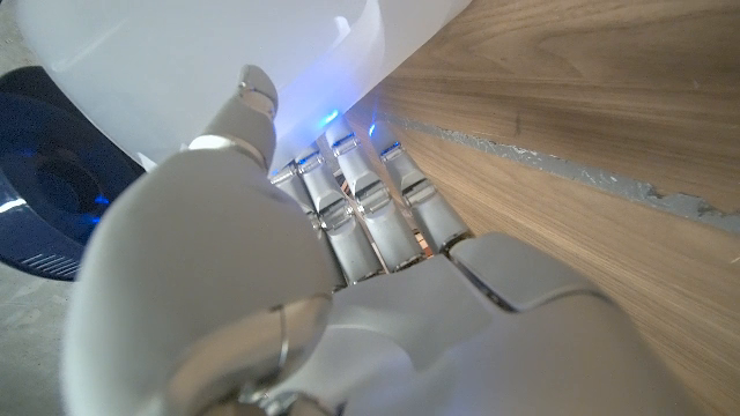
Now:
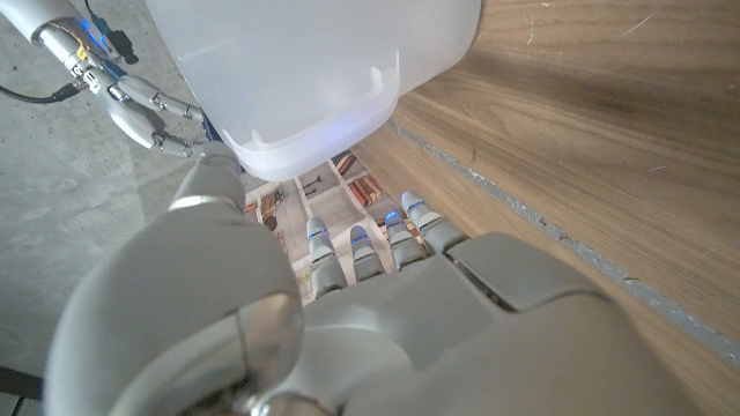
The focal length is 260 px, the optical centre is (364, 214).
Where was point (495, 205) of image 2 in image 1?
[558, 186]
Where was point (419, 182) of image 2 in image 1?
[438, 181]
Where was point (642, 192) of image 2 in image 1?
out of view
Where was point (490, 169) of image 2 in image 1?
[547, 136]
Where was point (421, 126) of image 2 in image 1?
[435, 111]
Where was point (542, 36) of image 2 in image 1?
out of view
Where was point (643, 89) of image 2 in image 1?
out of view
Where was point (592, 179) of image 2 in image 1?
out of view
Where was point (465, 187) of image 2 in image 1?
[506, 173]
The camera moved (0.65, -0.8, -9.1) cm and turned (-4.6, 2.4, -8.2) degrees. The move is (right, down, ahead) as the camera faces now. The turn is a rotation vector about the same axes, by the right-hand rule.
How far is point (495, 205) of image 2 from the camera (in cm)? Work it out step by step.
Match in image 1: (558, 186)
Lens distortion: small
With the camera's turn undone = (558, 186) rotated by (4.6, -2.4, 8.2) degrees = (546, 193)
Shift in x = 546 - 495 = 51 px
Pixels from centre = 546 - 364 = 182 px
Depth = (focal length × move right - pixels from centre × move ahead) / shift = (260 × 0.65 - 182 × (-9.1)) / 51 = (169 - (-1656.2)) / 51 = 1825.2 / 51 = 35.8 cm
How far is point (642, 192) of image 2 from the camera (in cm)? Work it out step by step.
Match in image 1: out of view, so can't triangulate
Estimated depth ≈ 19.3 cm
